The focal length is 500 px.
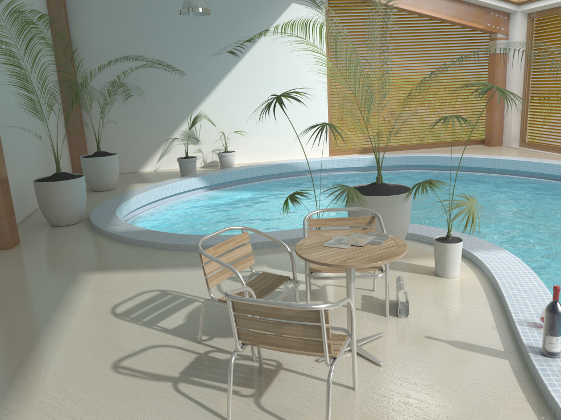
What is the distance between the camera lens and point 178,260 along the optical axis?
5.28m

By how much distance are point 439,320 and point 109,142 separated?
9.06 metres

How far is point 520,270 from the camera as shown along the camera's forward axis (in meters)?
4.32

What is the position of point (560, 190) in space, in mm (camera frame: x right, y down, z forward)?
(4773, -335, 8603)

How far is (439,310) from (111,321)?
253cm

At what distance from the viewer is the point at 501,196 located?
8.41 meters

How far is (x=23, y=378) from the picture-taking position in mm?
3197

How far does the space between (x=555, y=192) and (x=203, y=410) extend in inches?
304

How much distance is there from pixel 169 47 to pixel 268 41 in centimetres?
215

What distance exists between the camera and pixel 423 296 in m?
4.10

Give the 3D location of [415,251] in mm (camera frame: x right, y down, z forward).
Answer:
(1386, 428, 5163)

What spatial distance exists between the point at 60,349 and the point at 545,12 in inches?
452

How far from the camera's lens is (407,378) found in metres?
2.98

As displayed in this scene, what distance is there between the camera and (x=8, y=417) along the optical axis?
2.82 metres

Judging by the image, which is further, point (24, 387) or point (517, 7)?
point (517, 7)

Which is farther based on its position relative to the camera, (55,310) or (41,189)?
(41,189)

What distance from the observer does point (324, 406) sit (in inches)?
109

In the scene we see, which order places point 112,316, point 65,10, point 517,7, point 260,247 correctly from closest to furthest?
point 112,316
point 260,247
point 65,10
point 517,7

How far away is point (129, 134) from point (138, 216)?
132 inches

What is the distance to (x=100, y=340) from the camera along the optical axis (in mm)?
3647

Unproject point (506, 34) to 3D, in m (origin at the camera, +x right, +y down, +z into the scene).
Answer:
(5.25, -4.08, 11.71)

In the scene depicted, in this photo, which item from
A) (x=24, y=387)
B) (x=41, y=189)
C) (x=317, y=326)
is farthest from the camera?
(x=41, y=189)

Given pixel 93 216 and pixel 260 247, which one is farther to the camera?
pixel 93 216
